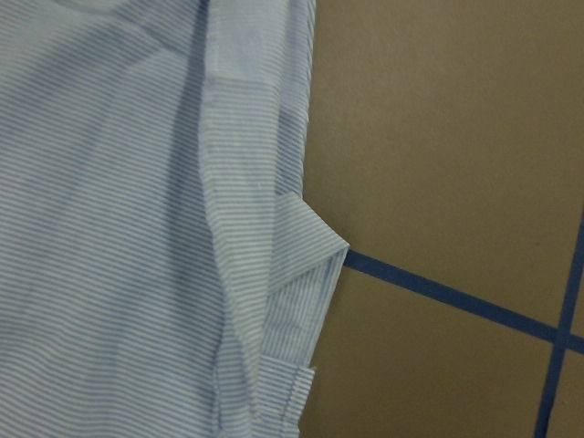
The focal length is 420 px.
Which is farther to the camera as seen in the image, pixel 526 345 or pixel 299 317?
pixel 526 345

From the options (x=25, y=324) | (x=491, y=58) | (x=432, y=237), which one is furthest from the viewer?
(x=491, y=58)

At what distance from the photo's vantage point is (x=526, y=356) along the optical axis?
258 millimetres

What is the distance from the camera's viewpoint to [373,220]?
0.241 metres

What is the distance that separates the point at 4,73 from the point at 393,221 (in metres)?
0.211

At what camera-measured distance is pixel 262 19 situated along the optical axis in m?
0.223

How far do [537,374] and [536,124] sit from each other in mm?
159

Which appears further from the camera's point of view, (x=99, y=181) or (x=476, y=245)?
(x=476, y=245)

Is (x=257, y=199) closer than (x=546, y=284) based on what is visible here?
Yes

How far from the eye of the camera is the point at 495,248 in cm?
26.0

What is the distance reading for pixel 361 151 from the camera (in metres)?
0.244

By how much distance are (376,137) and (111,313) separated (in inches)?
6.65

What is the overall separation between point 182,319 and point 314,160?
109 mm

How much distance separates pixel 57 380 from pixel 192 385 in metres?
0.058

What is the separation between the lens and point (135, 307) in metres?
0.196

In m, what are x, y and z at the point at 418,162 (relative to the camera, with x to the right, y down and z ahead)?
(0.075, -0.033, 0.252)

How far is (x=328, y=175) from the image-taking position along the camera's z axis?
237 mm

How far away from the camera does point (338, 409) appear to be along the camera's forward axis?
225 millimetres

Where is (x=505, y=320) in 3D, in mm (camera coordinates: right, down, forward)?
(130, 63, 257)

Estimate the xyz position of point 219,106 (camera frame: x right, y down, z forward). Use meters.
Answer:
(-0.036, -0.054, 0.206)

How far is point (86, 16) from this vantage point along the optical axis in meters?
0.207

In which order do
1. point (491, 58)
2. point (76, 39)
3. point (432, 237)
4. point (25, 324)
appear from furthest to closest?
point (491, 58) → point (432, 237) → point (76, 39) → point (25, 324)

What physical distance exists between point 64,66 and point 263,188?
11.2 centimetres
